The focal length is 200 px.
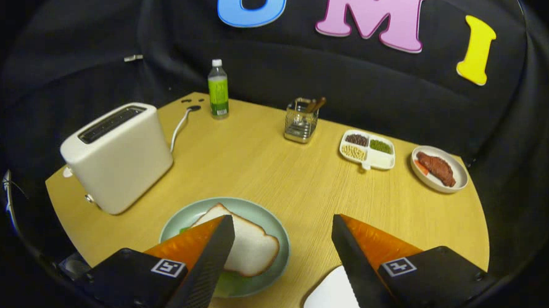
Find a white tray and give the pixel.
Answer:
(333, 302)

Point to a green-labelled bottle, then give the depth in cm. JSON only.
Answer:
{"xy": [219, 89], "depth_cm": 59.0}

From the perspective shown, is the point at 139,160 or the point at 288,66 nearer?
the point at 139,160

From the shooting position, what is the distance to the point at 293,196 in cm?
38.2

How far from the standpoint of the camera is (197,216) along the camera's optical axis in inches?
11.91

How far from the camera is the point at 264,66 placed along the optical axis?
677 mm

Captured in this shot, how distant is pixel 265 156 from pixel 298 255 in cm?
28.3

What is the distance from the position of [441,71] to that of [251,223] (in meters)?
0.714

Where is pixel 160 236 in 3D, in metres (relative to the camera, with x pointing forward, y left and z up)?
(0.244, 0.171, -0.144)

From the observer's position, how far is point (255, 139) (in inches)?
21.89

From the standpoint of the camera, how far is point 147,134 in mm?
329

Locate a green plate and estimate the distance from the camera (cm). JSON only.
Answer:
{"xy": [272, 231], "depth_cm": 29.0}

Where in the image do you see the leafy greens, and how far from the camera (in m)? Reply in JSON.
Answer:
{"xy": [232, 283], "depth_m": 0.217}

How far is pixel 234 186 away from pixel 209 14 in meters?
0.765

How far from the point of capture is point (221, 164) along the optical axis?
45.9 centimetres

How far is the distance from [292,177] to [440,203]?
1.161 feet

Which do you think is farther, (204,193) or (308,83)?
(308,83)

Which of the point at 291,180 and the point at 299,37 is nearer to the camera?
the point at 291,180

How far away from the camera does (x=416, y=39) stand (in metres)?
0.399

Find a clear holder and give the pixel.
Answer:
[301, 120]

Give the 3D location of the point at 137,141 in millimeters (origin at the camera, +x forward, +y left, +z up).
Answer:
(309, 252, 20)

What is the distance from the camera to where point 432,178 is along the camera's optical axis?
0.389m
